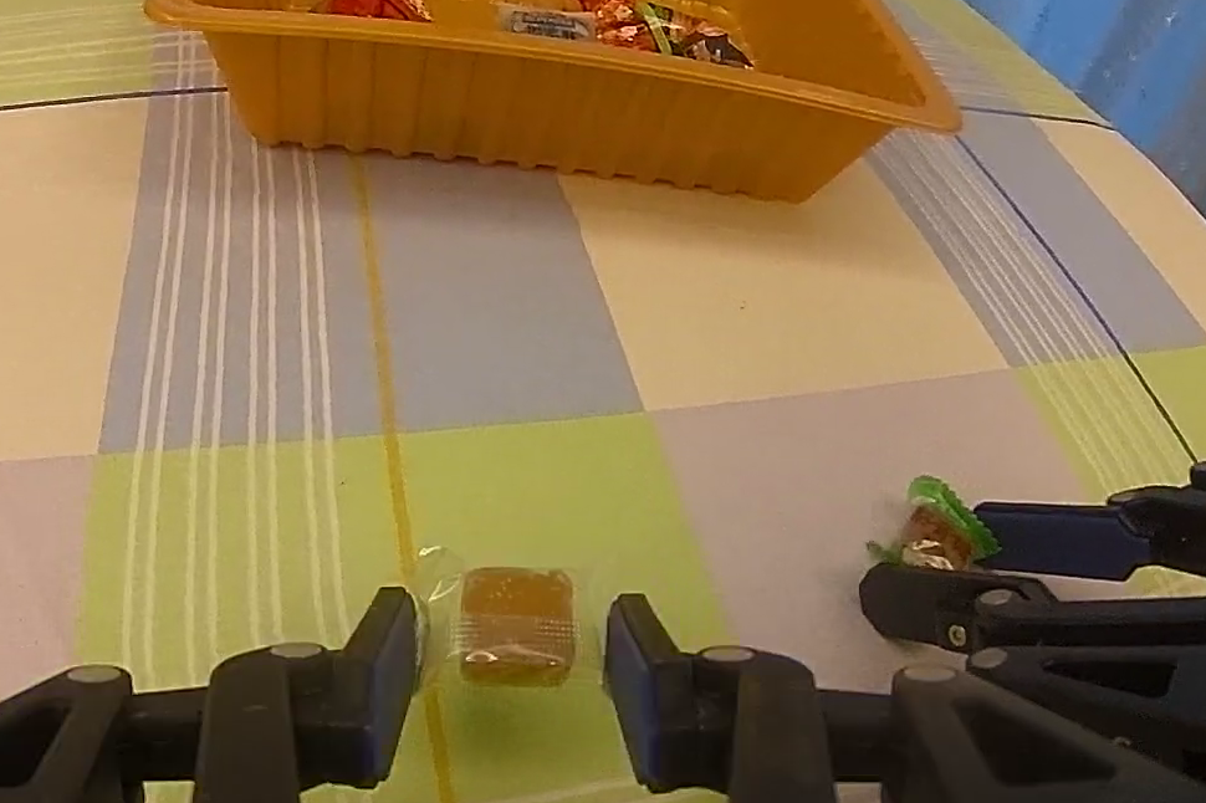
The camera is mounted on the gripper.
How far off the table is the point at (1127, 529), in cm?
5.0 cm
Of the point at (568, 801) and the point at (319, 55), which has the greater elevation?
The point at (319, 55)
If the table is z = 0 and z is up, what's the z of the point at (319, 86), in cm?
3.3 cm
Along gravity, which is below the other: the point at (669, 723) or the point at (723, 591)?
The point at (723, 591)
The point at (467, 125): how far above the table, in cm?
1.9 cm
